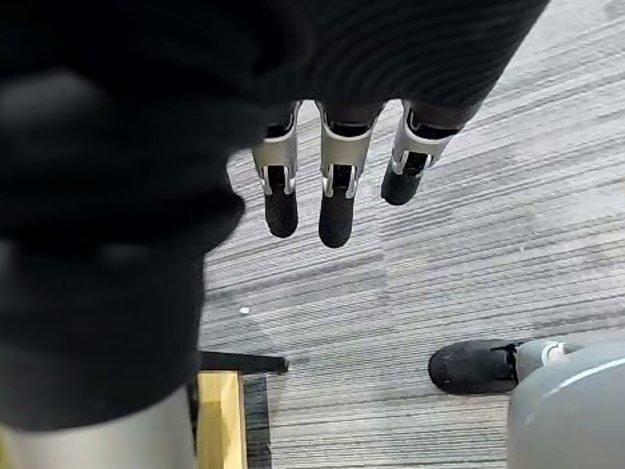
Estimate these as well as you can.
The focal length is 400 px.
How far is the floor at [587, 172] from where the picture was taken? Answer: It's 529 mm away.
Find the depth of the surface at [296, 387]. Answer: 614 mm from the camera.
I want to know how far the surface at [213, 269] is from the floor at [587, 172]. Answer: My estimate is 603 mm.
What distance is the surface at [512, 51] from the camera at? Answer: Its depth is about 76 mm.
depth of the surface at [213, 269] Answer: Around 750 mm.
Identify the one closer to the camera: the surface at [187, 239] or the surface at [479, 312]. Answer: The nearer one is the surface at [187, 239].
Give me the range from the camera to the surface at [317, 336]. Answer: 622 mm from the camera.
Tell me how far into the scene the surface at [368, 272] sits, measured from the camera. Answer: I'd say 615 mm.
